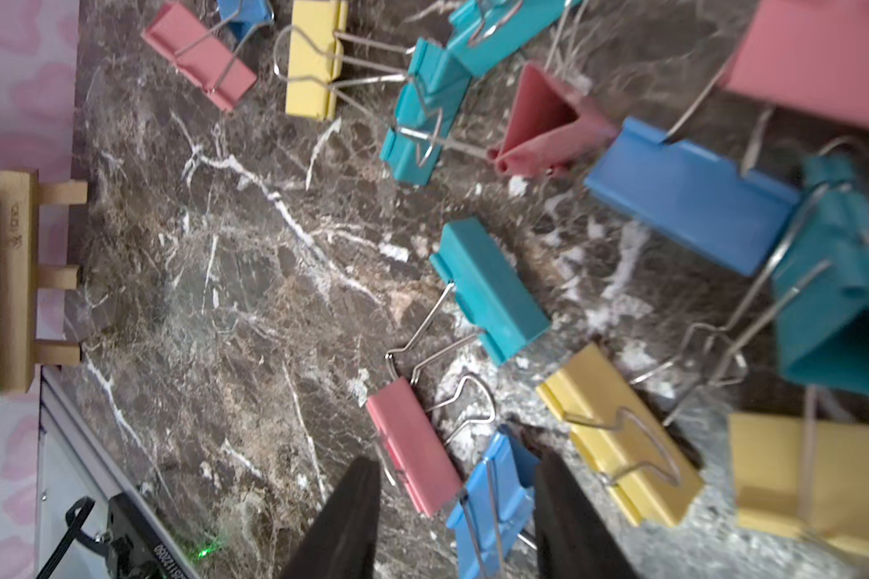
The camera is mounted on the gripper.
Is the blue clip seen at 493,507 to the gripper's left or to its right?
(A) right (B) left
(A)
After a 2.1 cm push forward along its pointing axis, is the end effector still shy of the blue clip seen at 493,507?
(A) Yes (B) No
(A)
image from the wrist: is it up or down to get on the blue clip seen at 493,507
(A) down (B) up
(A)
